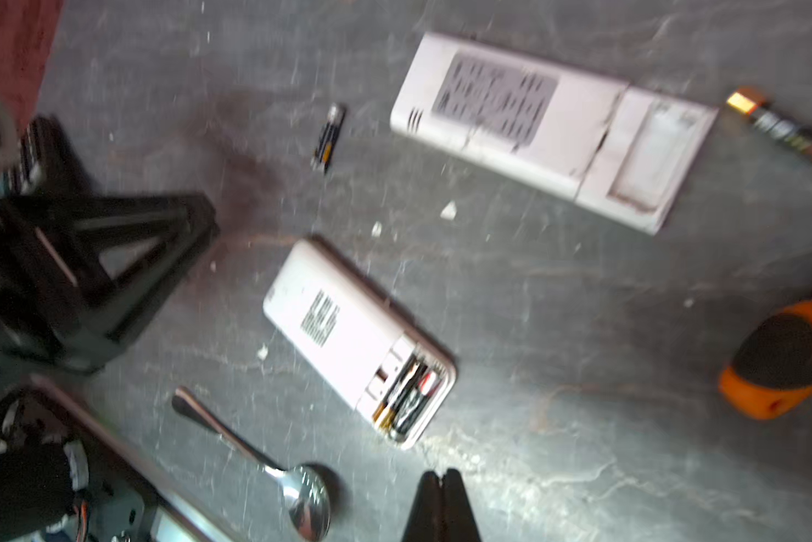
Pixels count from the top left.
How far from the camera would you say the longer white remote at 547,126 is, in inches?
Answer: I'd estimate 7.1 inches.
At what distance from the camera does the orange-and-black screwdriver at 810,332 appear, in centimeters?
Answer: Somewhere near 13.5 centimeters.
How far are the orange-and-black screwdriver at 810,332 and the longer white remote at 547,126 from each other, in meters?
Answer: Just about 0.129 meters.
